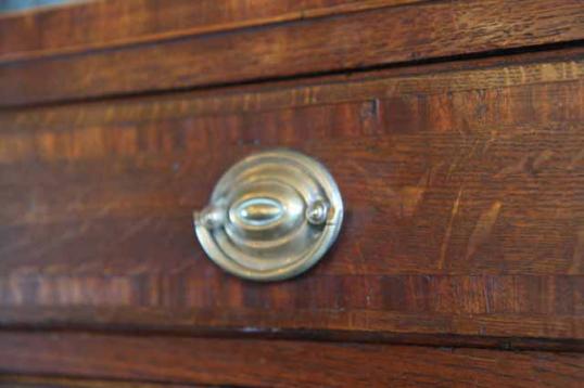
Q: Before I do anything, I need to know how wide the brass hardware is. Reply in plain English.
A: The estimated width of the brass hardware is 6.3 centimetres.
